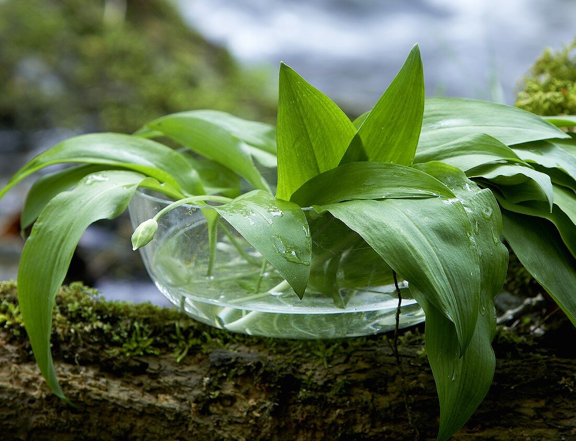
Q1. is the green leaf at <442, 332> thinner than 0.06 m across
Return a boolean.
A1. true

